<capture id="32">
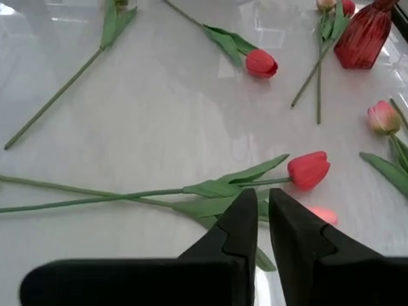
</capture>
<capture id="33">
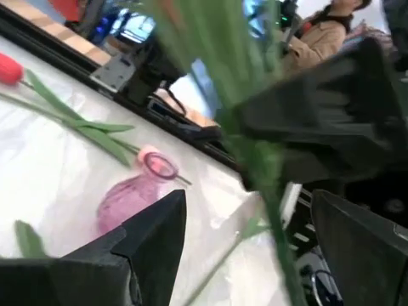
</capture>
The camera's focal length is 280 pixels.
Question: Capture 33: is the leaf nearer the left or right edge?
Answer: left

